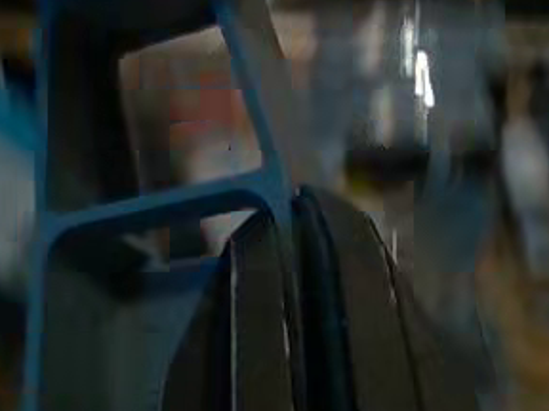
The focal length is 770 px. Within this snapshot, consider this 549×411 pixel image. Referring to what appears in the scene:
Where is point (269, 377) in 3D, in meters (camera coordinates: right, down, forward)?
(-0.001, 0.016, 0.076)

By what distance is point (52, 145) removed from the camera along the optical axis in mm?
123

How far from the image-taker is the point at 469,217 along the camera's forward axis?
1.441ft

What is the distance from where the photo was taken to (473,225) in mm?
436

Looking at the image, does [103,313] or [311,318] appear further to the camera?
[103,313]

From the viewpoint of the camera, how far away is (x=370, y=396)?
7.3 cm

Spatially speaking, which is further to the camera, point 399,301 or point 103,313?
point 103,313

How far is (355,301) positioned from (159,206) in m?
0.041

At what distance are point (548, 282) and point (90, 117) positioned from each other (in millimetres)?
329

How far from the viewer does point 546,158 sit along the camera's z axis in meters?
0.453

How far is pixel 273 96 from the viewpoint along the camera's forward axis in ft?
0.398

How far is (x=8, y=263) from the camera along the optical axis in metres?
0.389

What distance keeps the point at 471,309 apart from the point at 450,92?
0.662ft

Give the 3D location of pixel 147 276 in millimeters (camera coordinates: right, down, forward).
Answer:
(-21, 12, 131)

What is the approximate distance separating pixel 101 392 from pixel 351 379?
0.059 meters

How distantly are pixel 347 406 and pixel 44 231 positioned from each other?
0.198ft

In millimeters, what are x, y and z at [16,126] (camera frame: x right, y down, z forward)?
(-160, -49, 468)

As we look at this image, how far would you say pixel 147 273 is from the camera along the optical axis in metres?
0.131

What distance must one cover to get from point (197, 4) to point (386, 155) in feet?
1.129

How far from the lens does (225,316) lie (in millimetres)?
83
